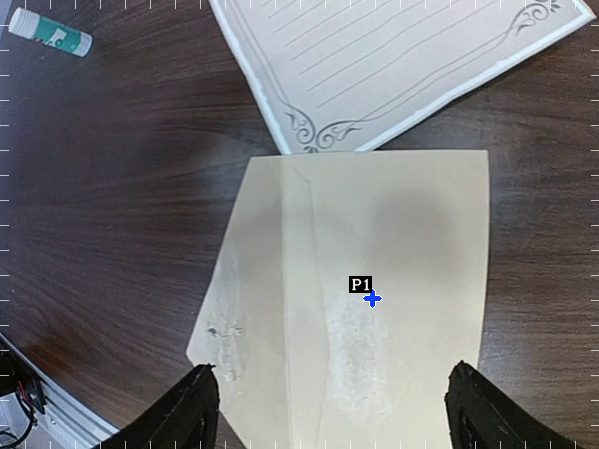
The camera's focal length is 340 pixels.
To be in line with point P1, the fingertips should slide 22mm to the right.
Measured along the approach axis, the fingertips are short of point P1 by 79mm.
